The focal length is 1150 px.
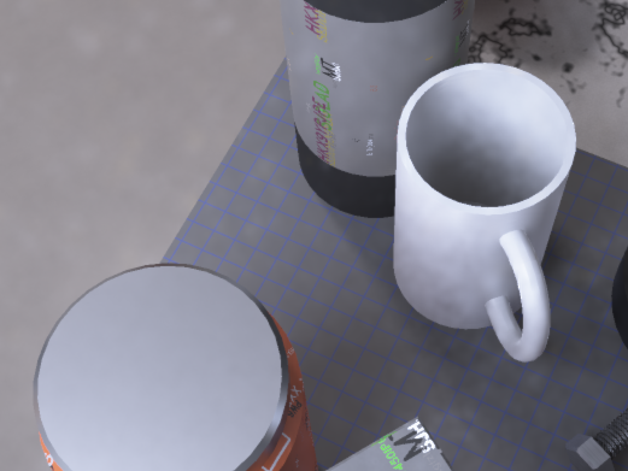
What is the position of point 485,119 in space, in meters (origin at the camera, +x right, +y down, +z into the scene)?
(0.070, -0.047, 0.471)

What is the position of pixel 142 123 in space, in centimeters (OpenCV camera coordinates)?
(-22.4, -14.7, 150.0)

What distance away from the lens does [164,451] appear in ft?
1.110

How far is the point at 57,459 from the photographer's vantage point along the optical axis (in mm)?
340

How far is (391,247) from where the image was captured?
531 mm

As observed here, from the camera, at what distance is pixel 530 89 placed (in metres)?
0.440

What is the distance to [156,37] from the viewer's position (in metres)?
1.560

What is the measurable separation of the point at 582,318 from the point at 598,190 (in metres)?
0.066

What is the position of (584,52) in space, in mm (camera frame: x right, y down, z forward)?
(135, -91, 577)

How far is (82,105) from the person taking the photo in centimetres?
151.7

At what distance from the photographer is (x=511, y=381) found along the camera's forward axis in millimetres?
500

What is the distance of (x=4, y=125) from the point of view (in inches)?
59.42

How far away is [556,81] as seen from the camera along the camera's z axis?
57.0 centimetres
